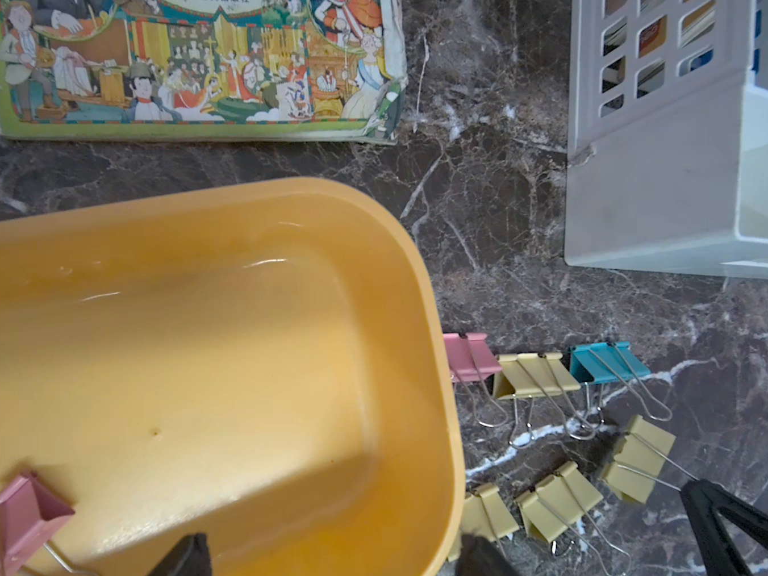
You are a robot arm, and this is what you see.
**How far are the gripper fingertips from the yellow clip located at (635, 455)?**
28.4 cm, roughly.

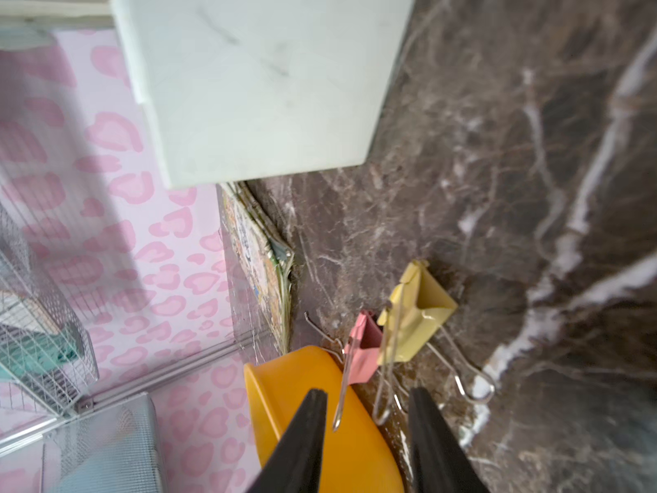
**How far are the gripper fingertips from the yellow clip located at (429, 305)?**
4.4 cm, roughly.

